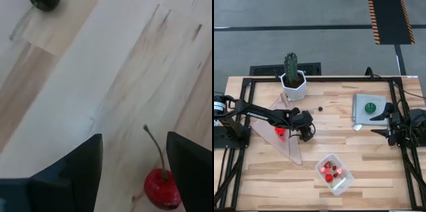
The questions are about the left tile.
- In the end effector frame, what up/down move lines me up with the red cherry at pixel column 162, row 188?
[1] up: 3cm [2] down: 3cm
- [2] down: 3cm
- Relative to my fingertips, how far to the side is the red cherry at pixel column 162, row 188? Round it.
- Right: 2cm.
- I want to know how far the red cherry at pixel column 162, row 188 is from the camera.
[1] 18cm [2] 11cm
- [2] 11cm
